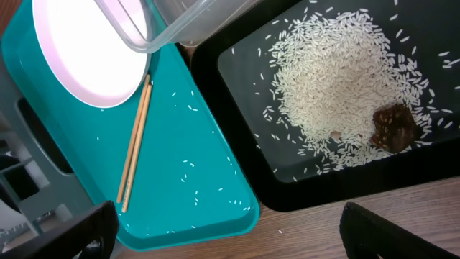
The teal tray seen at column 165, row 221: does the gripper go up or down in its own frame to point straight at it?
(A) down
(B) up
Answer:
A
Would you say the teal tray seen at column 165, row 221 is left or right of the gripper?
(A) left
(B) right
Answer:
A
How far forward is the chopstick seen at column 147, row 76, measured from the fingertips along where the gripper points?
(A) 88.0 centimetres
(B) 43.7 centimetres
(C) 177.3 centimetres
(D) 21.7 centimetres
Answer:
D
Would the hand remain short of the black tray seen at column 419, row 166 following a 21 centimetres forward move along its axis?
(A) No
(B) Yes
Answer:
A
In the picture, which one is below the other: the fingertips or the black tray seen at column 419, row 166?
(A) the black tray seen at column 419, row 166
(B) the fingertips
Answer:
B
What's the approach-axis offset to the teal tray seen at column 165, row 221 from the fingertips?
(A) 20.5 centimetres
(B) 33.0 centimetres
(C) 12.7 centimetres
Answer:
A
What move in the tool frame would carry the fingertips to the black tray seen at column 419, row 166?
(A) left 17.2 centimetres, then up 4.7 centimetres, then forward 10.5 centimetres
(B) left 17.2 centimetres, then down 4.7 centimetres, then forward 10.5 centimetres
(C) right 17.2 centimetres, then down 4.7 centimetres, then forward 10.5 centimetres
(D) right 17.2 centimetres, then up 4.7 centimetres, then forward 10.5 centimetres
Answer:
C
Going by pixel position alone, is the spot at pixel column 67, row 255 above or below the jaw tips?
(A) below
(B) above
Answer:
A
